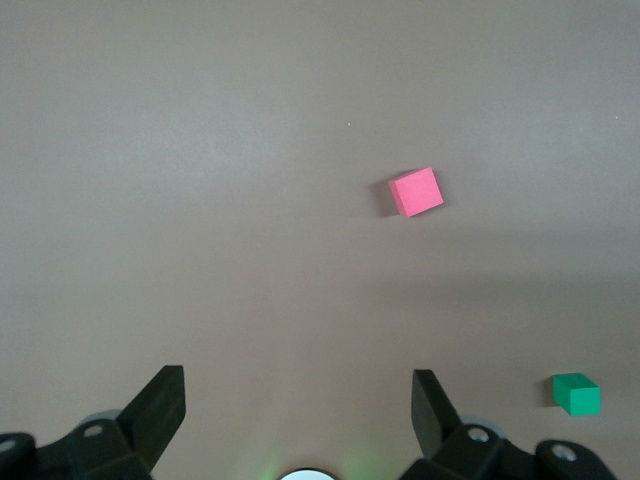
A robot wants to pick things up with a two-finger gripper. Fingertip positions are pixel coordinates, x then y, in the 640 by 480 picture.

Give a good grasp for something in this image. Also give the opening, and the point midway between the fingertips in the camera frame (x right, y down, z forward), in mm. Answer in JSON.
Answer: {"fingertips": [[390, 201], [438, 182]], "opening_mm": 82, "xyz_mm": [145, -84, 619]}

